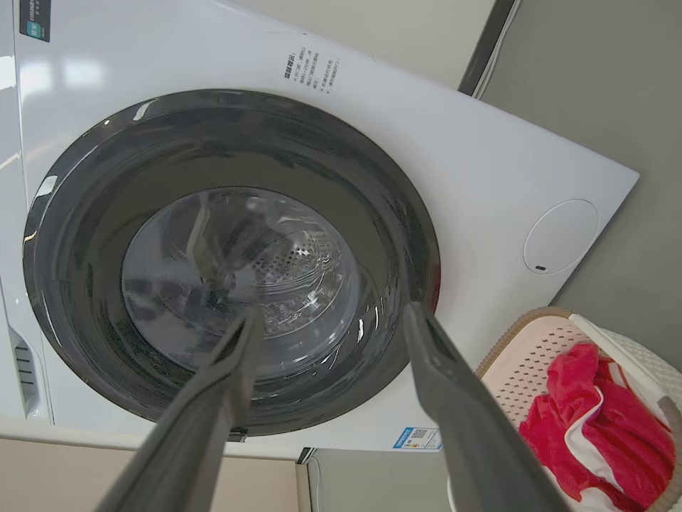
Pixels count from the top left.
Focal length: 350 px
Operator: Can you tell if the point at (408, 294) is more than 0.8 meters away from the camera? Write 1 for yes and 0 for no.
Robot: 0
